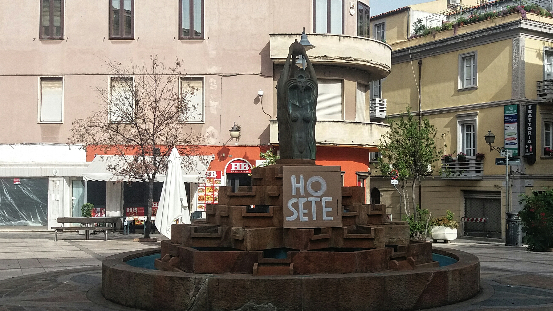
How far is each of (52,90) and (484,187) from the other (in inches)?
793

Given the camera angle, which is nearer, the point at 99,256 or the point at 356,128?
the point at 99,256

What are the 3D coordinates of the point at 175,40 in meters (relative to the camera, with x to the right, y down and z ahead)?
(-4.53, -5.19, 30.93)

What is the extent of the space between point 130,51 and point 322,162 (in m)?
10.1

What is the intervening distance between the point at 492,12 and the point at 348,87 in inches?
307

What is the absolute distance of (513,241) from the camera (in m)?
24.4

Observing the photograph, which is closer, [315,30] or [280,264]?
[280,264]

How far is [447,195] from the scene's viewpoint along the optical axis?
32.7 metres

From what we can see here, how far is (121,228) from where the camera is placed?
29.7 metres

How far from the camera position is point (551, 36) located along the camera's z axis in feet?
97.5

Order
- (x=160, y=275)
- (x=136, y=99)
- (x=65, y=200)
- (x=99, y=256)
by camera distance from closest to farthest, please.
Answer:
(x=160, y=275) → (x=99, y=256) → (x=136, y=99) → (x=65, y=200)

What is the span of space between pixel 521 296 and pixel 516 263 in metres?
6.27

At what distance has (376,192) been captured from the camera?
3771 centimetres

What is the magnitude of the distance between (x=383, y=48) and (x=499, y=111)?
5918 mm

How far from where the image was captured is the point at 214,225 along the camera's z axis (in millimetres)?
11304

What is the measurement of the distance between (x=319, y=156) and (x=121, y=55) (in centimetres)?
1009

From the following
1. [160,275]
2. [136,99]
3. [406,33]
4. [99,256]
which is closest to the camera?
[160,275]

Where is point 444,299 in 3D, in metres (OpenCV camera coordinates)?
(2.47, 2.13, 9.75)

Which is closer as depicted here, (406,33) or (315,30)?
(315,30)

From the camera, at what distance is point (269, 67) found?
30.4 meters

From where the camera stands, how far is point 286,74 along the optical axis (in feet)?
41.0

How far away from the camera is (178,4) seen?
31.0m

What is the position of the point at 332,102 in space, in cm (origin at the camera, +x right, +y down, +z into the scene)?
(246, -233, 2959)
